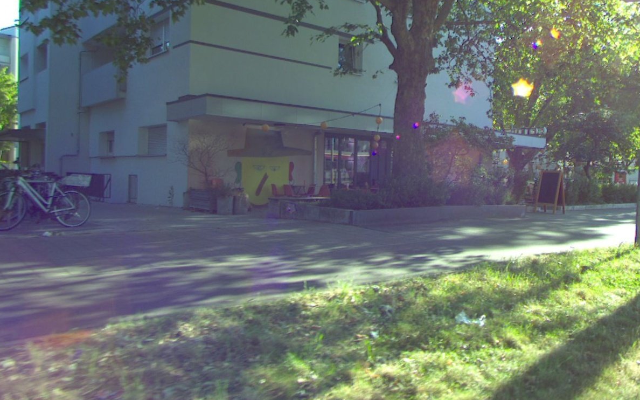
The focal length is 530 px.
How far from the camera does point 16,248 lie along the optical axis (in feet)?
22.6

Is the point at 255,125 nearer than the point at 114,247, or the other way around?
the point at 114,247

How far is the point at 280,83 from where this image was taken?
18.2 metres

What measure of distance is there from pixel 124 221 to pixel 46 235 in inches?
112

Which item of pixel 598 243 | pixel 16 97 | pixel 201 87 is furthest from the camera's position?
pixel 16 97

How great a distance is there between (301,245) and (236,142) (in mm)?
9843

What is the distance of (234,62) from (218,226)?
8.73 meters

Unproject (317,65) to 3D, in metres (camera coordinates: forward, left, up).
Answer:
(19.22, 0.08, 4.69)

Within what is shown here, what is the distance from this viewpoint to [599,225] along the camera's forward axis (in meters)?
13.0

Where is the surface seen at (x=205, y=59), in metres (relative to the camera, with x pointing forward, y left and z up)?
(16.39, 3.54, 4.18)

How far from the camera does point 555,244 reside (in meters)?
9.34

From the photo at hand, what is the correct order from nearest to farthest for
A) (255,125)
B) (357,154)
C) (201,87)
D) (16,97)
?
1. (201,87)
2. (255,125)
3. (357,154)
4. (16,97)

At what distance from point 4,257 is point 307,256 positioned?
3.59 m

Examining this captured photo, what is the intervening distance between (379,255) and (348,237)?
67.6 inches

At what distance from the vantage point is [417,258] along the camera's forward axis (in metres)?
7.42

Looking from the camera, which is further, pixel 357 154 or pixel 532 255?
pixel 357 154

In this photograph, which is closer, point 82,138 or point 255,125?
point 255,125

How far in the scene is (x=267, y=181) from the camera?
18120mm

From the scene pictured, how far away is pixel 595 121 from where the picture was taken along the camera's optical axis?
20.8 metres

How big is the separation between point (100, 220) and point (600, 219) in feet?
41.8

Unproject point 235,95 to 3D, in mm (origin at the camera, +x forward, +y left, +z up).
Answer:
(14999, 2396, 2836)

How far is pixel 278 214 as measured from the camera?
13086mm

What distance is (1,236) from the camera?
25.9ft
